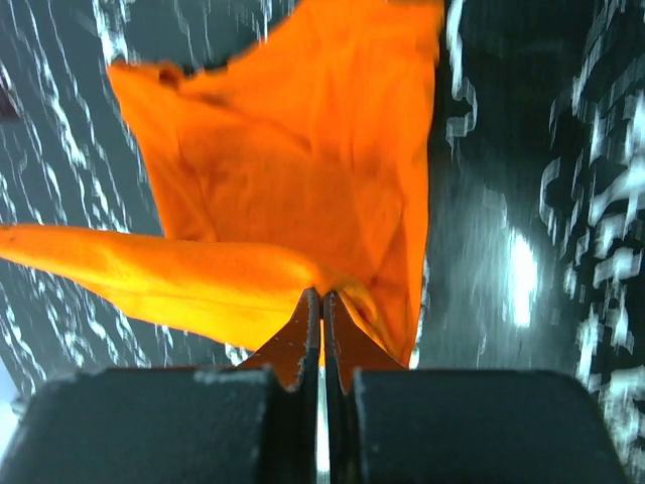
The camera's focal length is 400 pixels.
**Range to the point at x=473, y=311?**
~261 mm.

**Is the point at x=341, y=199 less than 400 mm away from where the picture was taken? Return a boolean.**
True

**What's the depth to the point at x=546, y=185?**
~214 mm.

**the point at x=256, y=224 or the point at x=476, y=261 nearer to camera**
The point at x=476, y=261.

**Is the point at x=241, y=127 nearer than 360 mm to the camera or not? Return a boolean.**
True

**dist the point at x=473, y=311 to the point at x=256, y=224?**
~164 mm.

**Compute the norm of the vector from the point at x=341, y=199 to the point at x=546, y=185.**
~121 mm.

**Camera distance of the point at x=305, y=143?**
~261 mm.

